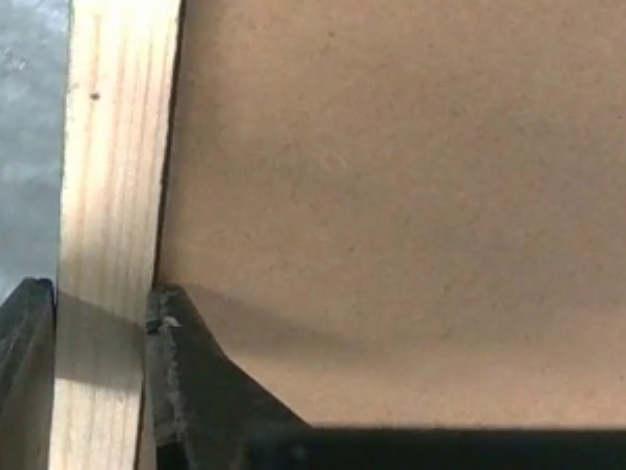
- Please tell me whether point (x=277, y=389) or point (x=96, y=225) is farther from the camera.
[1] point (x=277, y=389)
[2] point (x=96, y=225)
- [1]
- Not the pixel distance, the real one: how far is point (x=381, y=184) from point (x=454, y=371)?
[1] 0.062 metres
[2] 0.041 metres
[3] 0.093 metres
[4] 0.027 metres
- [2]
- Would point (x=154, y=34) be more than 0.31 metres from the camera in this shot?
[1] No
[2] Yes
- [1]
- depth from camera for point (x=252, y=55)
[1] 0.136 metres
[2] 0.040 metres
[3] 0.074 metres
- [1]
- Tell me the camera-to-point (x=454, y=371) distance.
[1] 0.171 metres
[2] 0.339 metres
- [1]
